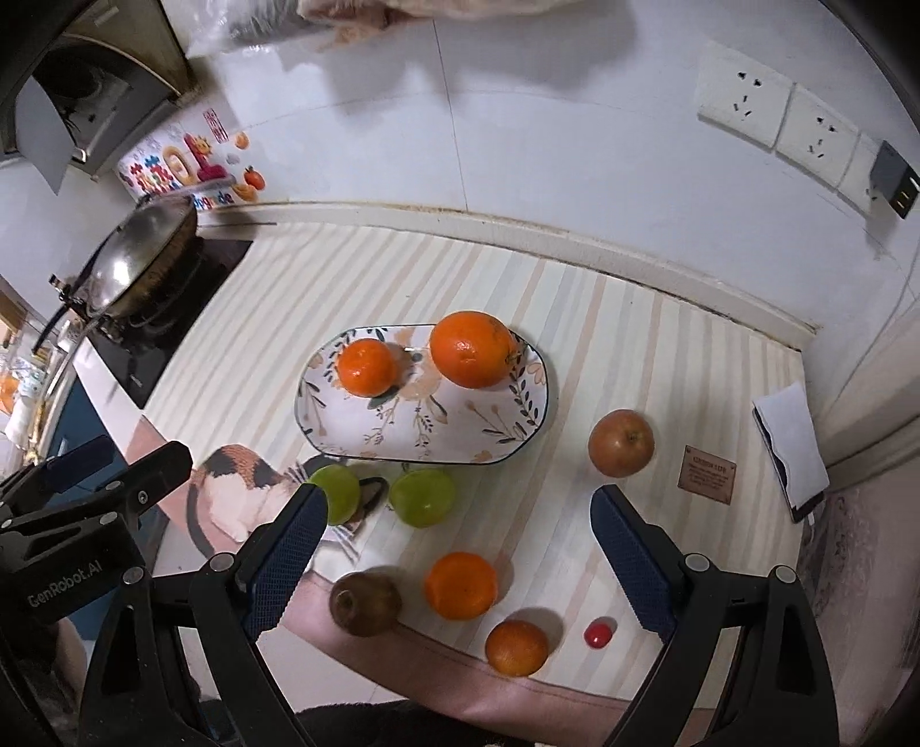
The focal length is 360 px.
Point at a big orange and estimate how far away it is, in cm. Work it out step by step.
Position in the image: (472, 349)
Edge pixels: (429, 338), (509, 359)
Apparent size = √((509 − 429)² + (359 − 338)²) = 83 px
Actual size ≈ 7.8 cm
Depth = focal length × actual size ÷ apparent size = 360 × 7.8 ÷ 83 = 33.8 cm
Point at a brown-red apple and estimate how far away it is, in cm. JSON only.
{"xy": [621, 445], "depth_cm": 27.9}
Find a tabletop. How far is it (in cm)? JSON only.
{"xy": [661, 356], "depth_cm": 37.0}
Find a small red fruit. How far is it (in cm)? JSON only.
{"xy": [598, 633], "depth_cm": 24.4}
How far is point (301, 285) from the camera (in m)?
0.502
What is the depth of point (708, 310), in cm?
39.2
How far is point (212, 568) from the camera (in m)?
0.063
